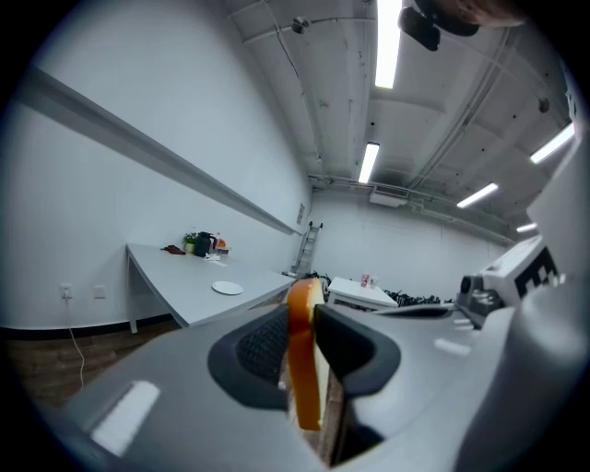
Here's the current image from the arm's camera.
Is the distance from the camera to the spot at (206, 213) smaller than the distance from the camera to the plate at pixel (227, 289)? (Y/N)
N.
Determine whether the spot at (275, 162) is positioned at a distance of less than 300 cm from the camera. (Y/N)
Y.
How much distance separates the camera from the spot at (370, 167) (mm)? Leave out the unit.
2285
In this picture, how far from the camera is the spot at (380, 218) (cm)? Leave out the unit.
375.0
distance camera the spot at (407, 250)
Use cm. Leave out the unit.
341.7
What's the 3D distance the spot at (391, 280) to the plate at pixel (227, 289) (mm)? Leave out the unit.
4255
